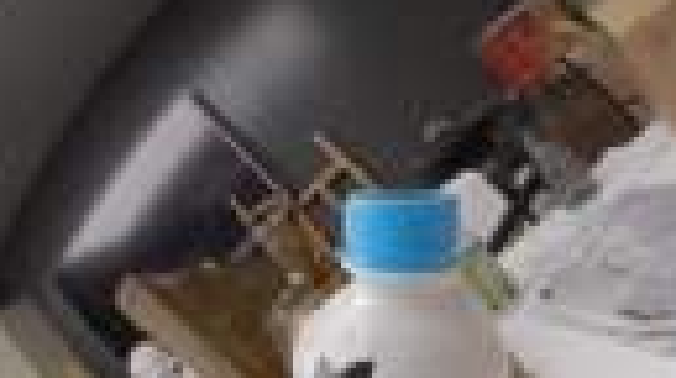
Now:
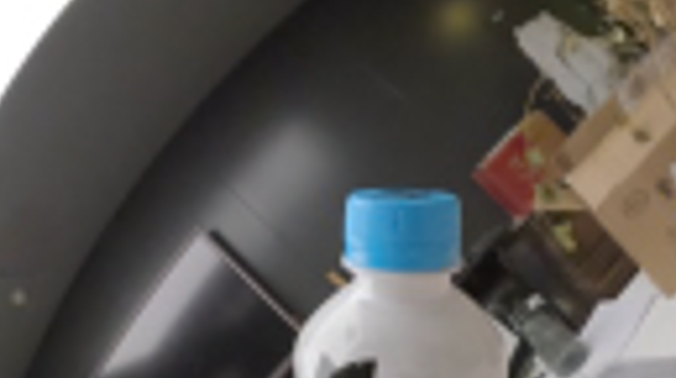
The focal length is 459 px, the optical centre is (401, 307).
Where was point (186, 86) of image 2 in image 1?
out of view
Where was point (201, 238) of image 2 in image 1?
[185, 99]
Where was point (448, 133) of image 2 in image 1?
[448, 8]
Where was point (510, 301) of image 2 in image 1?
[506, 170]
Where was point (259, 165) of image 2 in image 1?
[249, 28]
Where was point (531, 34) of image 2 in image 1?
out of view
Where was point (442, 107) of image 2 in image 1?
out of view
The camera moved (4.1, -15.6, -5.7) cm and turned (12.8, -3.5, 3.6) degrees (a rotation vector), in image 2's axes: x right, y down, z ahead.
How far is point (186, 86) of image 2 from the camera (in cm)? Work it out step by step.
Same point in image 1: out of view, so can't triangulate
Depth by eye ≈ 208.9 cm
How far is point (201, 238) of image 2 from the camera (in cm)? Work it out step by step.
Same point in image 1: (185, 99)
Lens distortion: too large to triangulate
Depth by eye ≈ 234.0 cm
